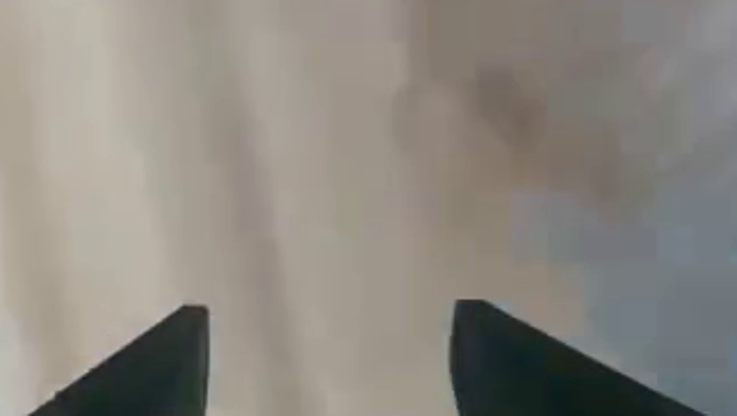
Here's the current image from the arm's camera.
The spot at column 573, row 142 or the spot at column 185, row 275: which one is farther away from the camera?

the spot at column 185, row 275

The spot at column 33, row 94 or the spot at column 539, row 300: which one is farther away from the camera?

the spot at column 33, row 94

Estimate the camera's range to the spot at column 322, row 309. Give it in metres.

0.22 m

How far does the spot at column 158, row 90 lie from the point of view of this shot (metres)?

0.23 m

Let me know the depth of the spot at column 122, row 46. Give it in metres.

0.24 m

